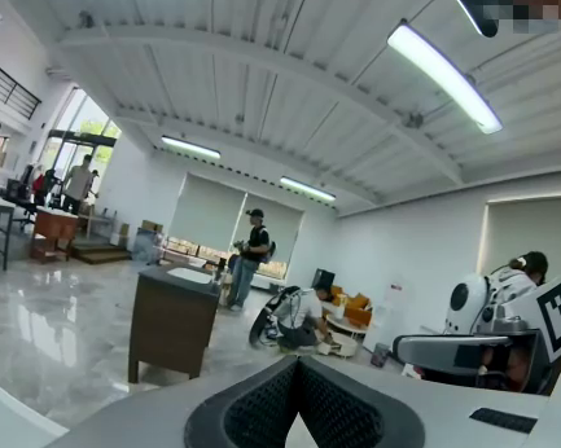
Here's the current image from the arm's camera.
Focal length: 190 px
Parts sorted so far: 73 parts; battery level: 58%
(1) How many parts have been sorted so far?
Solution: So far, 73 parts have been sorted.
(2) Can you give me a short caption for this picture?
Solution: People stand and crouch in a bright white workspace with a shiny floor, seen through a wide-angle camera.
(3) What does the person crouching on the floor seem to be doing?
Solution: They seem to be bent over, working on something low down near the floor.
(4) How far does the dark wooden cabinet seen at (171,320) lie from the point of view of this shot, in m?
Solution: 0.96m
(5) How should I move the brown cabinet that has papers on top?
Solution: Clear the top first, then move it upright.
